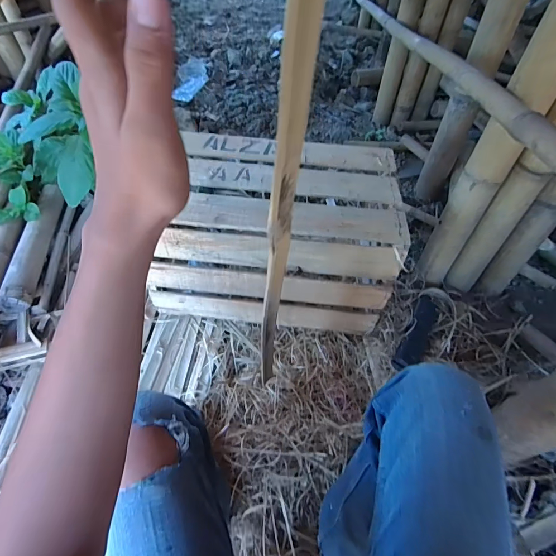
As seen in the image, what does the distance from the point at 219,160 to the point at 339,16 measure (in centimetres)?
215.5

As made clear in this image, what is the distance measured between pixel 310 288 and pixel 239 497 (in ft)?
1.47

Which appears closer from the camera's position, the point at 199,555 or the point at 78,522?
the point at 78,522

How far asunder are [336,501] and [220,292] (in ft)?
1.56

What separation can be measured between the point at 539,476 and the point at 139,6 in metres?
0.93

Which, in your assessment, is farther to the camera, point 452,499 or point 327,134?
point 327,134

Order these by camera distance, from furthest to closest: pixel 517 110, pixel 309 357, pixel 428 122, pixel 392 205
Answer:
pixel 428 122 → pixel 309 357 → pixel 392 205 → pixel 517 110

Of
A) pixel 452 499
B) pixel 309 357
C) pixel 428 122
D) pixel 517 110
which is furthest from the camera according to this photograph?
pixel 428 122

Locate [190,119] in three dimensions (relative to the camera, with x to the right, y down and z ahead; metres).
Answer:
(-0.394, -0.716, 1.495)

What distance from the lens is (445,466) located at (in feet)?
1.39

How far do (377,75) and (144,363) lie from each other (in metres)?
1.74

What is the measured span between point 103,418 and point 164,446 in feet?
0.60

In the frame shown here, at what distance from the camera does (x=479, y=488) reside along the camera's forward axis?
414mm

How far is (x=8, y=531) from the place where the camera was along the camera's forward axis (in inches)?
8.43

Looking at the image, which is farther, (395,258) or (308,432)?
(308,432)

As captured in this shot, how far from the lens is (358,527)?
0.58 m

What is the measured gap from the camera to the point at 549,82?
617 millimetres

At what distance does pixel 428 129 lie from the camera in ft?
4.96

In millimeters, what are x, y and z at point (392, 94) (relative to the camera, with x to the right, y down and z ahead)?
(503, -814, 1509)

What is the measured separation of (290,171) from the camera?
1.027ft

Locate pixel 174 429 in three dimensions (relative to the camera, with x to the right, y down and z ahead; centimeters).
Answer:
(-11.6, 16.7, 39.0)

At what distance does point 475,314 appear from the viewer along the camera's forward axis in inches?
40.13

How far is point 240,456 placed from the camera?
77.4 cm
